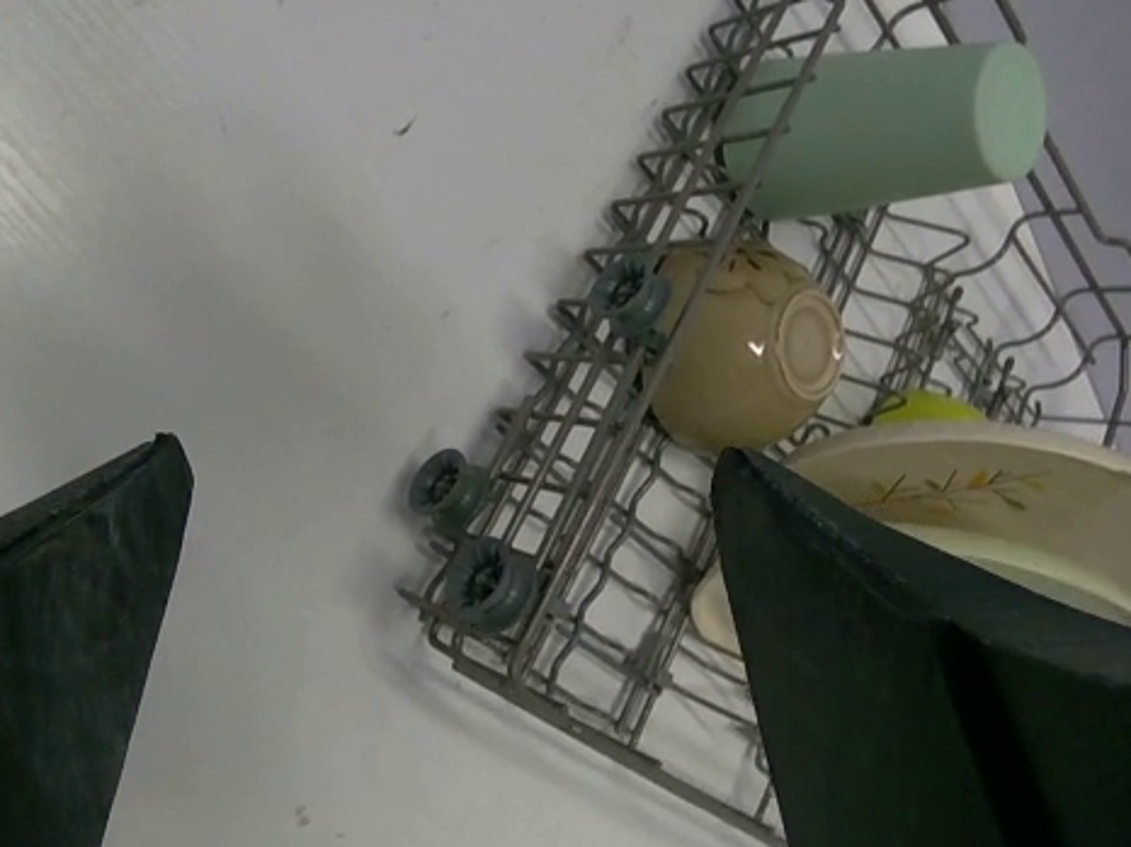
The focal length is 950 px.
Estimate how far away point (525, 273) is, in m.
0.435
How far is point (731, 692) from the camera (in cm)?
53.4
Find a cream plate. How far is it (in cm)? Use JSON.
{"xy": [1066, 498], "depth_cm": 42.5}
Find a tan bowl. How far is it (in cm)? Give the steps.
Pixel: (756, 367)
Opposite edges: (701, 451), (807, 271)
Span in the image = √((807 − 701)² + (451 − 271)²) = 209 px
True span ≈ 10.0 cm
Distance = focal length × true span / span in the image = 950 × 10.0 / 209 = 45.5 cm
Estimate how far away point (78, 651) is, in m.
0.112
